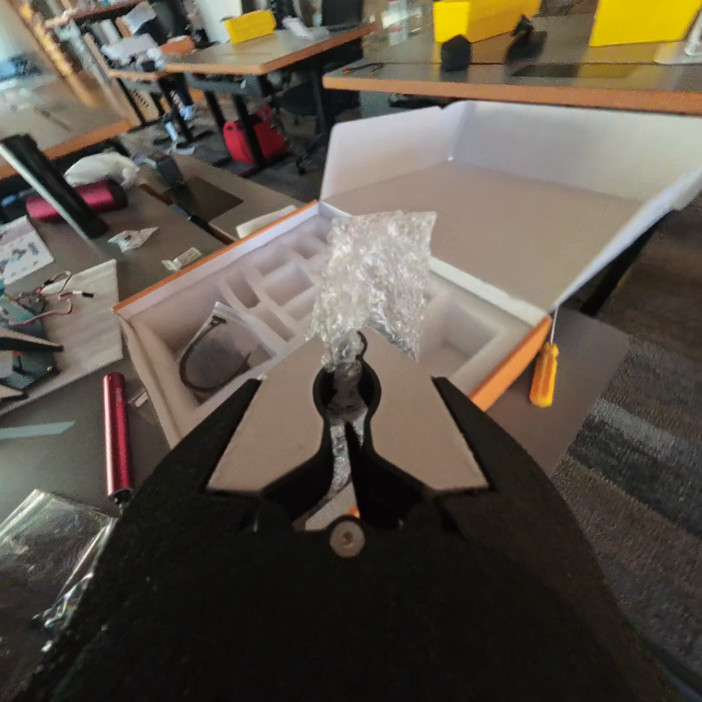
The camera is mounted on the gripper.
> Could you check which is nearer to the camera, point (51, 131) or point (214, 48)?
I'd say point (51, 131).
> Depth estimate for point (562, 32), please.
It's about 36.5 inches away.
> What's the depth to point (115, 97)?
About 182.8 inches.
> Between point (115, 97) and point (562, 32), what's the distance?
255.0 inches or so.
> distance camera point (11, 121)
Somewhere near 55.7 inches.
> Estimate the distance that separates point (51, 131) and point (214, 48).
About 58.1 inches.
